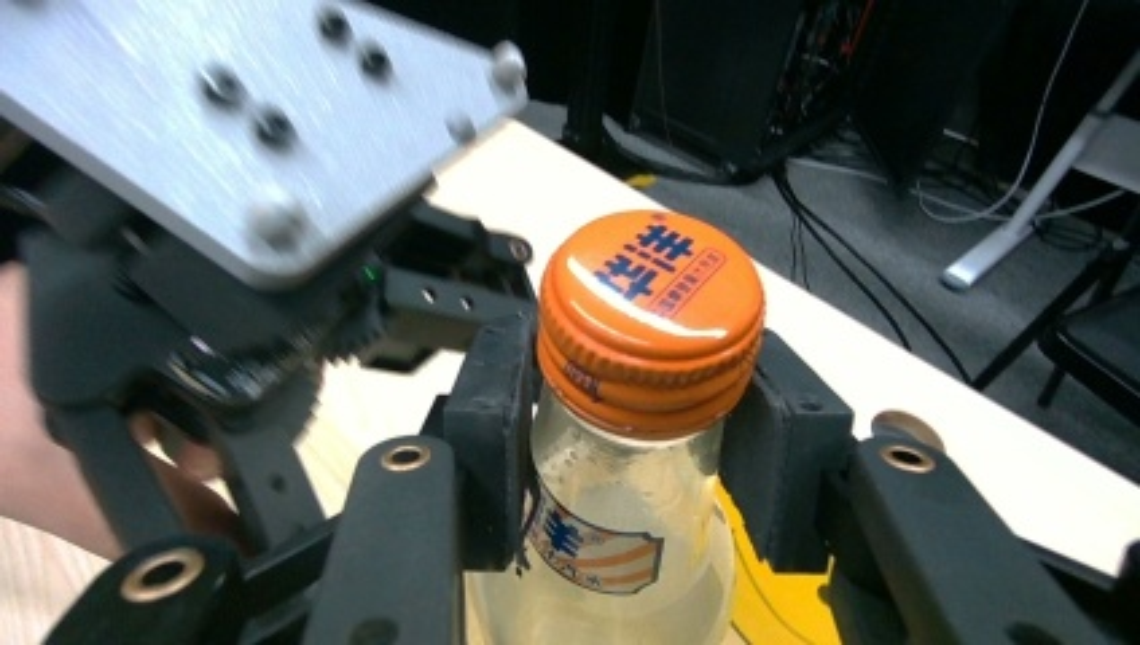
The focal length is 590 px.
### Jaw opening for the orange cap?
2.6 cm or so.

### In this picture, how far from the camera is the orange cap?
The depth is 6.8 cm.

